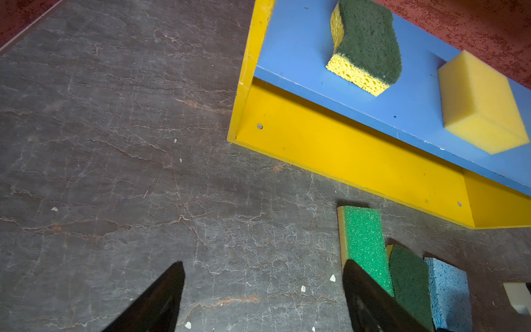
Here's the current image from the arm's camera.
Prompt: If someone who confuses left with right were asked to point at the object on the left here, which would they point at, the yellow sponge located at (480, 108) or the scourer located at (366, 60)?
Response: the yellow sponge

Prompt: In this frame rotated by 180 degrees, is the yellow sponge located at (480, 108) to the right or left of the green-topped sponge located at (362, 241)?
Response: left

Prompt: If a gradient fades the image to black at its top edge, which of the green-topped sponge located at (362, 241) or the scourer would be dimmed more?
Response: the scourer

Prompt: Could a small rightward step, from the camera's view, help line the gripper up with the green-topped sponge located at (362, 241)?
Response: yes

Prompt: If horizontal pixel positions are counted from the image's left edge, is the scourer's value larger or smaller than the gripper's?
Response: larger

